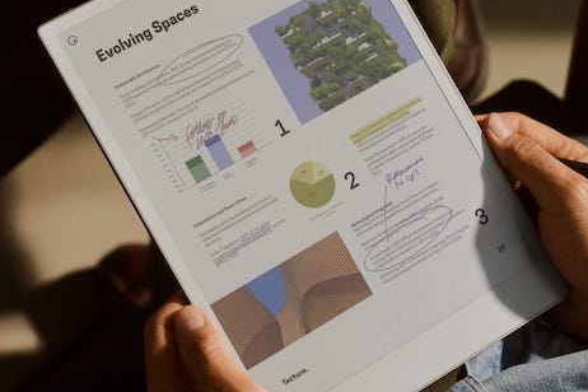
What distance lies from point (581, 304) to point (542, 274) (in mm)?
48

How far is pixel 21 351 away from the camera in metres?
1.17

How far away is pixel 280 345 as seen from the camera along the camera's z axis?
0.64 meters

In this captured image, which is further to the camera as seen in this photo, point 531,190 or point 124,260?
point 124,260

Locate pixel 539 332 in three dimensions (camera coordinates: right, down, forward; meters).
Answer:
(0.20, 0.11, 0.74)

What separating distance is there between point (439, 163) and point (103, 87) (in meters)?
0.25

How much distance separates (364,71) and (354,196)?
0.09m

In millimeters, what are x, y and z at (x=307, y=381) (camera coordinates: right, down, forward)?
(9, 132, 646)

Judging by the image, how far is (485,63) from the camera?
1.22 metres

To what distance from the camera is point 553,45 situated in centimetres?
133

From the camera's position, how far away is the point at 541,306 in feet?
2.24

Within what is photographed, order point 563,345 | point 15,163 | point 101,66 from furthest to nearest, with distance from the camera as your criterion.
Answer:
point 15,163, point 563,345, point 101,66

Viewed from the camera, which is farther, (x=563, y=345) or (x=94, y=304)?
(x=94, y=304)

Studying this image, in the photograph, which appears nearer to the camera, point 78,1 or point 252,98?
point 252,98

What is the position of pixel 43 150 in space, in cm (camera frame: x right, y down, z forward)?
(-35, -6, 126)

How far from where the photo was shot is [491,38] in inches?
52.6

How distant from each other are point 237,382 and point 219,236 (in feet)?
0.34

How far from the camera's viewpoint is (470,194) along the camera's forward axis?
0.68 meters

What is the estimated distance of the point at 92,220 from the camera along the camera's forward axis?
1236 mm

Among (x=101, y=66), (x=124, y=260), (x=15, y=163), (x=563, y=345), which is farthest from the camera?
(x=124, y=260)

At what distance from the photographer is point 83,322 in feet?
3.88

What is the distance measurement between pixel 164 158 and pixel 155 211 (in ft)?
0.13

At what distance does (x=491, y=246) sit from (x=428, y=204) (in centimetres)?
6
